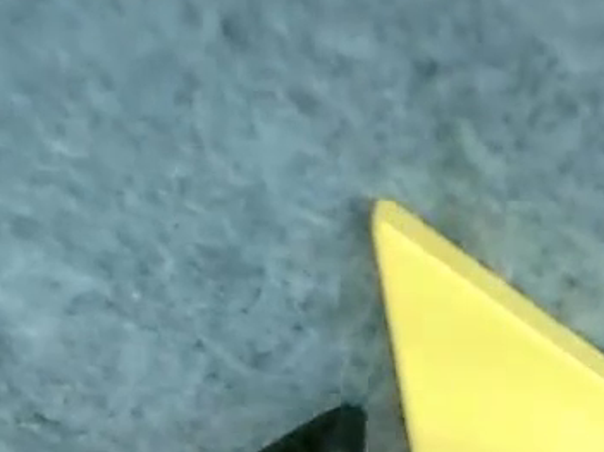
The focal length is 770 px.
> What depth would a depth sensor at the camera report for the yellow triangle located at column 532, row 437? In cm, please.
10.2 centimetres.
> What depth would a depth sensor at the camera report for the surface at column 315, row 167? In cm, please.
10.7 centimetres.
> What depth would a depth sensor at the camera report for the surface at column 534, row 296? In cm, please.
10.8 centimetres.
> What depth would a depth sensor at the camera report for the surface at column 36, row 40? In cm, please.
10.7 centimetres.
